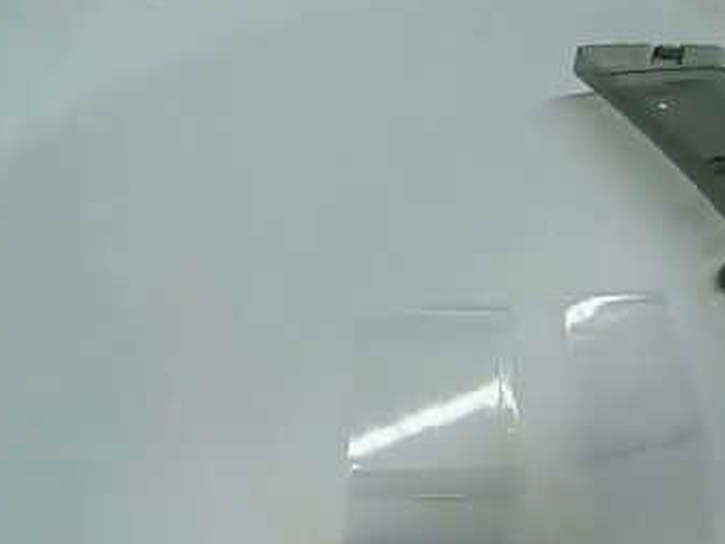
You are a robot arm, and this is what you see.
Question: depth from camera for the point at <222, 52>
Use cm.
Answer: 23.2 cm

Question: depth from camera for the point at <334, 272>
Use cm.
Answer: 15.8 cm

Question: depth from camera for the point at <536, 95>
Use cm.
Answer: 20.8 cm

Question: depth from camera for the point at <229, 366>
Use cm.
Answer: 14.2 cm

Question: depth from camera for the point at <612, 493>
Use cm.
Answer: 11.6 cm

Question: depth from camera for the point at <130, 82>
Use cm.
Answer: 22.7 cm

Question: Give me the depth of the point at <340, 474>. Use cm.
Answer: 12.4 cm

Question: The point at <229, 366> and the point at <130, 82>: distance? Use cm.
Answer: 19.3 cm

